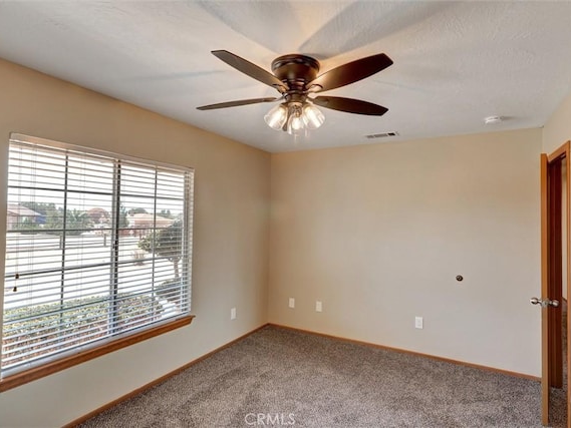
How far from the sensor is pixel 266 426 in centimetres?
221

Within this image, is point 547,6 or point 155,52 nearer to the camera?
point 547,6

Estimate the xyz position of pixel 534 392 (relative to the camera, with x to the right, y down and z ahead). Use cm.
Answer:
(213, 153, 260)

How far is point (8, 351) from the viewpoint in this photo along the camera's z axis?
191 cm

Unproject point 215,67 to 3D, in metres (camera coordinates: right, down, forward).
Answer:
(-0.41, -0.86, 1.85)

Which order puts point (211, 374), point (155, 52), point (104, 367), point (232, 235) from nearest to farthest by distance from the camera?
point (155, 52), point (104, 367), point (211, 374), point (232, 235)

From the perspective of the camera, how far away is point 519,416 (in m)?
2.29

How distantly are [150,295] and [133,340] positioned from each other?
1.22ft

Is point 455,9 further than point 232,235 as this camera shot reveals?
No

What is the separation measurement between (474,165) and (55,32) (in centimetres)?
343

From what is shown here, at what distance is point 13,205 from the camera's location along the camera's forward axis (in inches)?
75.6

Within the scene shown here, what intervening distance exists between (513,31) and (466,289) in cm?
248

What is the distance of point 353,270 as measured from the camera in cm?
370

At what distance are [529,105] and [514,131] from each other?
72cm

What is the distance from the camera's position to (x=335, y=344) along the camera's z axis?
364 centimetres

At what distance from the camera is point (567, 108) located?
2065 millimetres

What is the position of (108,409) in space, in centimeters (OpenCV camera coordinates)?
(-132, 147, 237)

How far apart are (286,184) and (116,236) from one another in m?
2.22

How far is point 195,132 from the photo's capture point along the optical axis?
10.3 feet

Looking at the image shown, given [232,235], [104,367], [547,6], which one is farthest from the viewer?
[232,235]

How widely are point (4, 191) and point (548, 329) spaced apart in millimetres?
3773

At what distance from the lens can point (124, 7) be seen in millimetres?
1339

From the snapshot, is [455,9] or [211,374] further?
[211,374]
